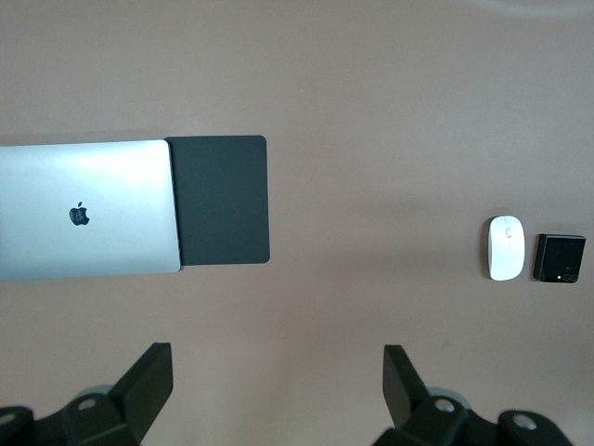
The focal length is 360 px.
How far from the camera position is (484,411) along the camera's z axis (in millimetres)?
671

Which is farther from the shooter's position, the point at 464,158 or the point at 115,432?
the point at 464,158

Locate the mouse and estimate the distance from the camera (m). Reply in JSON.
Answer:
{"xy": [506, 248], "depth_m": 0.595}

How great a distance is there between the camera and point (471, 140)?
1.935 ft

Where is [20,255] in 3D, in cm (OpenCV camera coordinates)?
(-45.0, 4.7, 57.4)

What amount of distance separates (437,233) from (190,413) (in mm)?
537

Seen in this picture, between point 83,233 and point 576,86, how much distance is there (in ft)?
2.74

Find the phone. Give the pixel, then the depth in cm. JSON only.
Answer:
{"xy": [561, 257], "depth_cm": 61.6}

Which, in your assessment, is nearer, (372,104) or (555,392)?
(372,104)

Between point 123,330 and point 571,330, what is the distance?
2.621 feet

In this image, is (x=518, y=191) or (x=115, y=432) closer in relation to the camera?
(x=115, y=432)

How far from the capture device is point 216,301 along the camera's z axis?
1.995ft

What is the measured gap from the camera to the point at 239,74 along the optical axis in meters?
0.55

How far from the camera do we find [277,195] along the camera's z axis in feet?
1.92

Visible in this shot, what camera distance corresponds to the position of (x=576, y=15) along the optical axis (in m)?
0.57

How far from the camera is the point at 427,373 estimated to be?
2.139 ft

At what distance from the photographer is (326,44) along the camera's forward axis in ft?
1.82

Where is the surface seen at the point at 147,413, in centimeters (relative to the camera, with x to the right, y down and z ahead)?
(-5.6, 6.8, 13.1)

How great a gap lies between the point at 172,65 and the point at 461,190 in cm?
50.6
